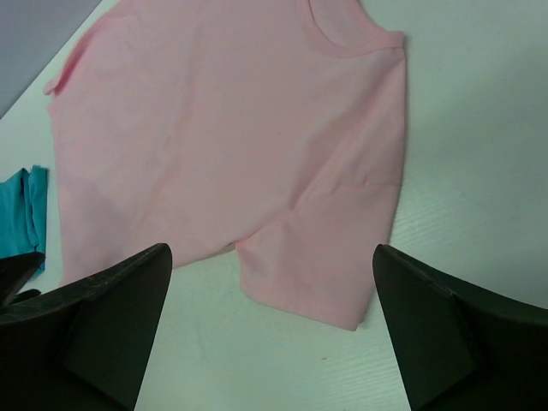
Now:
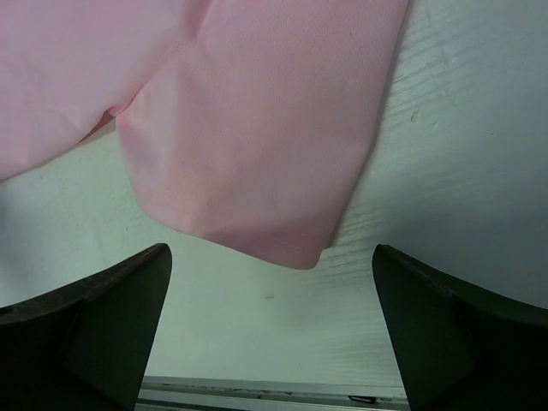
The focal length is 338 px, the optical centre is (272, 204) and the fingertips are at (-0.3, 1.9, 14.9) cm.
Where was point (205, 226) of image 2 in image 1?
[293, 305]
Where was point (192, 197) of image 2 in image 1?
[287, 290]
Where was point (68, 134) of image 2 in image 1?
[199, 252]
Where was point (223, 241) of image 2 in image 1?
[303, 313]
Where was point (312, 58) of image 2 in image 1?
[355, 222]
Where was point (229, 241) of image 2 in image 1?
[306, 313]
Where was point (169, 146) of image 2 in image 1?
[272, 263]
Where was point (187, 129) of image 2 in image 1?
[285, 254]
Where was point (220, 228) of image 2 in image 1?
[302, 306]
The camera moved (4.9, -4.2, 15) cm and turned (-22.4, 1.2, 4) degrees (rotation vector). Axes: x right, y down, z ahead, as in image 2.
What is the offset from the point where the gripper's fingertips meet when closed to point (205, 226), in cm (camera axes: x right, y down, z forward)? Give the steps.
Same point in image 1: (293, 305)
Lens distortion: small
With the camera's turn undone = (293, 305) rotated by (22.4, -1.2, -4) degrees = (287, 169)
Disparity in x = 287 − 205 = 82 px
Pixels from centre = 287 − 272 = 15 px
Depth = (focal length × move right − pixels from centre × move ahead) ÷ disparity = (338 × 4.9 − 15 × 15) ÷ 82 = (1656.2 − 225) ÷ 82 = 1431.2 ÷ 82 = 17.5 cm
Right of the camera = (x − centre x) × depth ÷ focal length = (205 − 272) × 17.5 ÷ 338 = -3.5 cm
Down from the camera = (y − centre y) × depth ÷ focal length = (226 − 204) × 17.5 ÷ 338 = 1.1 cm
Offset = (right, down, depth) − fingertips = (-3.5, 1.1, 17.5) − (-0.3, 1.9, 14.9) = (-3.2, -0.8, 2.6) cm
Would closing now pinch that exact spot? no
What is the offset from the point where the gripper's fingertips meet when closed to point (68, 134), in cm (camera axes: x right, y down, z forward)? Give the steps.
Same point in image 1: (199, 252)
Lens distortion: small
With the camera's turn undone = (199, 252) rotated by (22.4, -1.2, -4) degrees = (189, 123)
Disparity in x = 189 − 68 = 121 px
Pixels from centre = 189 − 272 = -83 px
Depth = (focal length × move right − pixels from centre × move ahead) ÷ disparity = (338 × 4.9 − (-83) × 15) ÷ 121 = (1656.2 − (-1245)) ÷ 121 = 2901.2 ÷ 121 = 24.0 cm
Right of the camera ≈ -14.7 cm
Down from the camera ≈ -5.0 cm
Offset = (right, down, depth) − fingertips = (-14.7, -5.0, 24.0) − (-0.3, 1.9, 14.9) = (-14.4, -6.9, 9.1) cm
Would closing now pinch that exact spot? no
